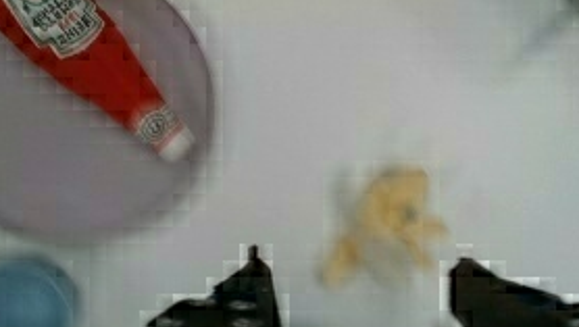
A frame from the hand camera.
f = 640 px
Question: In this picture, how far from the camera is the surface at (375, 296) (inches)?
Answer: The camera is 22.9 inches from the surface at (375, 296).

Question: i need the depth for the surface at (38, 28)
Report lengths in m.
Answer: 0.535 metres.

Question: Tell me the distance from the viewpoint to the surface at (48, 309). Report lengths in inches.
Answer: I'd say 21.5 inches.

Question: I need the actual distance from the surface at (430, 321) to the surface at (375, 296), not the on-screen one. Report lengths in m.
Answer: approx 0.053 metres

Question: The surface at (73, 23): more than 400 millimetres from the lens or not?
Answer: Yep

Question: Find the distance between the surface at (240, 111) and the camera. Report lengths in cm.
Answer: Looks like 57.8 centimetres.

